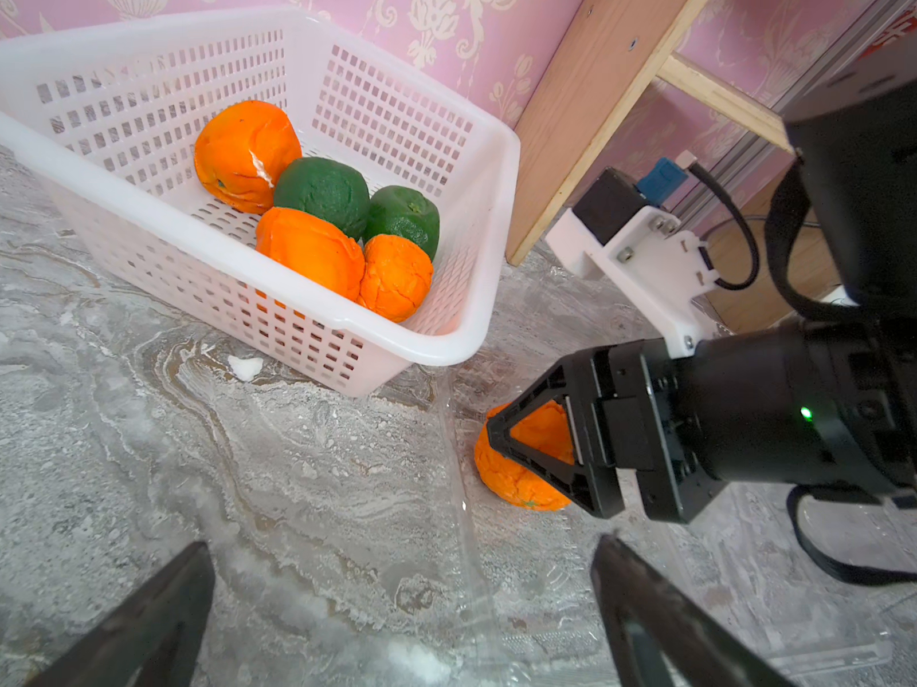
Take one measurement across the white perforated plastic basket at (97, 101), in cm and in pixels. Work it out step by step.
Actual size: about 26.7 cm
Edges: (12, 39), (495, 290)
Size in pixels = sqrt((495 - 12)^2 + (290 - 39)^2) = 544 px
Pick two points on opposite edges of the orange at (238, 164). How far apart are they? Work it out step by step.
Actual size: about 7.9 cm
Edges: (219, 197), (274, 105)
Size in pixels = sqrt((274 - 219)^2 + (197 - 105)^2) = 107 px
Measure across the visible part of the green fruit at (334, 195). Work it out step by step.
Actual size: about 6.3 cm
Edges: (282, 173), (367, 209)
Size in pixels = sqrt((367 - 282)^2 + (209 - 173)^2) = 92 px
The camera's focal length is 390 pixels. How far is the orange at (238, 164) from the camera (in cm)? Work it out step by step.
Distance = focal length * actual size / size in pixels = 390 * 7.9 / 107 = 28.8 cm
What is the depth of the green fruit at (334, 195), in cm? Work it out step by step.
Distance = focal length * actual size / size in pixels = 390 * 6.3 / 92 = 26.7 cm
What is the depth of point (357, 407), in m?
0.261
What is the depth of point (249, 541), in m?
0.192
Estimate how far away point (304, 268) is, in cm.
23.0
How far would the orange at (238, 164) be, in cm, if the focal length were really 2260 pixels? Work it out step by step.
Distance = focal length * actual size / size in pixels = 2260 * 7.9 / 107 = 166.9 cm
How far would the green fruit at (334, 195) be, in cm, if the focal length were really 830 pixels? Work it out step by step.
Distance = focal length * actual size / size in pixels = 830 * 6.3 / 92 = 56.8 cm
